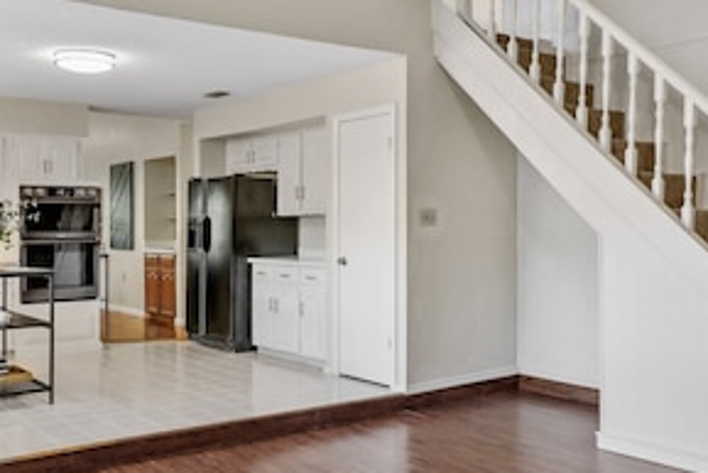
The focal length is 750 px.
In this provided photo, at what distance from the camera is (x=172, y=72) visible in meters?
5.86

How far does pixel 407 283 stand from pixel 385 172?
2.76 feet

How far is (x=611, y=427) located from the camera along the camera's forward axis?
447 centimetres

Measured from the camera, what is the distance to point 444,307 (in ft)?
18.6

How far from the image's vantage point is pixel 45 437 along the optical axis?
4082mm

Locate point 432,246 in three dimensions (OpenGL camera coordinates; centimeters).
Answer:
(56, -7, -560)

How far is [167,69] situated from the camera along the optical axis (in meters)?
5.76

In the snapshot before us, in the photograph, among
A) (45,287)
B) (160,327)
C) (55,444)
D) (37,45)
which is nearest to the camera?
(55,444)

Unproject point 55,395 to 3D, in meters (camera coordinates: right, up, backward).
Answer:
(-2.13, -1.13, -5.12)

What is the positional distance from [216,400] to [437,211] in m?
2.12

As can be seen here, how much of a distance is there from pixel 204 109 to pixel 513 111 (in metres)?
3.71

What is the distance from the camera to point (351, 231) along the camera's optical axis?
5.93 meters

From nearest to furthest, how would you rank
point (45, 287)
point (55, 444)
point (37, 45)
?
1. point (55, 444)
2. point (37, 45)
3. point (45, 287)

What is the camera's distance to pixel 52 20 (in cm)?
433

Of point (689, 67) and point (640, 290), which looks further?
point (689, 67)

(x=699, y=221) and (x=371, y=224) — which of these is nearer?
(x=699, y=221)

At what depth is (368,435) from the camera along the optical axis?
474cm

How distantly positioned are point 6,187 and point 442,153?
422 cm

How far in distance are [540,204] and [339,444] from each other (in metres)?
2.66

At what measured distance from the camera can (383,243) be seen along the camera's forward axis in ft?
18.5

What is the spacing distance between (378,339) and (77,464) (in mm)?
2476

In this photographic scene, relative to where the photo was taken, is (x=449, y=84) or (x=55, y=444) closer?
(x=55, y=444)

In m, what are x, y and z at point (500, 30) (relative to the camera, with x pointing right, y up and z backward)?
(1.11, 1.59, -5.90)
